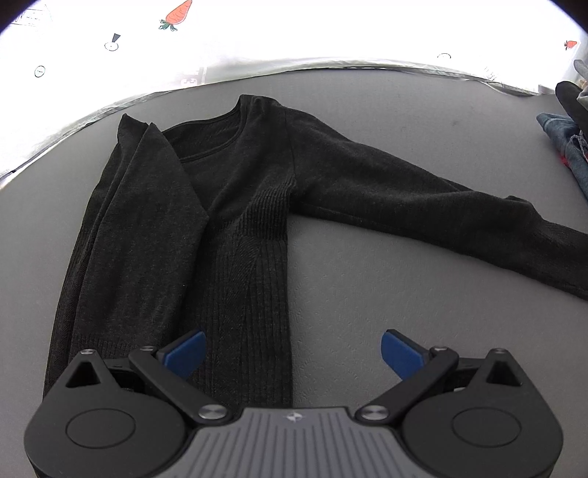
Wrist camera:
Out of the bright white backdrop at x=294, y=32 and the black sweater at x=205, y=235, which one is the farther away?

The bright white backdrop.

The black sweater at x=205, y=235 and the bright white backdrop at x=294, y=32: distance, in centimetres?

35.4 cm.

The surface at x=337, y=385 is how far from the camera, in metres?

0.165 m.

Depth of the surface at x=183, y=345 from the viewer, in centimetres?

10.8 cm.

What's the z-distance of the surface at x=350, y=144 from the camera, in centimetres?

24.5 cm.

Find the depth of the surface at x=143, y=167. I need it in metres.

0.246 m.

